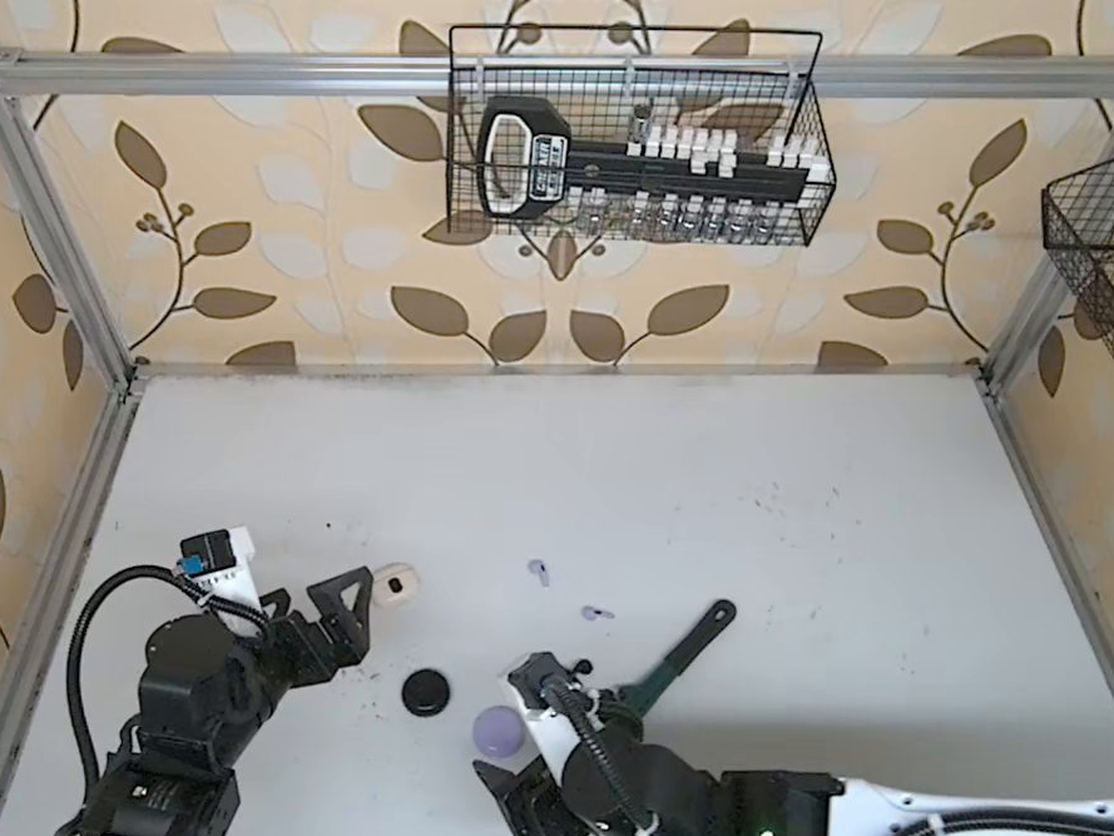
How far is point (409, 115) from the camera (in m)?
0.983
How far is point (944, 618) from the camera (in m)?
0.992
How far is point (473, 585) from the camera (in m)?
1.023
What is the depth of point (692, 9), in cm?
89.5
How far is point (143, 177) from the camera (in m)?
1.045
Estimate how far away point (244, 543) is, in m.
0.719
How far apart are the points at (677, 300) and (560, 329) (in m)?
0.154
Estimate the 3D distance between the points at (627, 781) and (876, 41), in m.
0.775
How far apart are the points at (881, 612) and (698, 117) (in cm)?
56.0
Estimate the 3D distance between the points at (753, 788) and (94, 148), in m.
0.936
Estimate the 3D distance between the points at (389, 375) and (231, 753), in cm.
66.5
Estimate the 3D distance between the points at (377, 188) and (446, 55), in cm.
18.2
